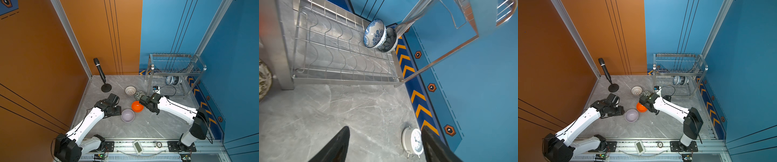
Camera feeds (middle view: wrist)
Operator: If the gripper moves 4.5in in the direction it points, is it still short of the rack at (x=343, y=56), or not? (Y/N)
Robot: Y
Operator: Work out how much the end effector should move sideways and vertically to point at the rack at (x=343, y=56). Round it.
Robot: left: 7in; up: 0in
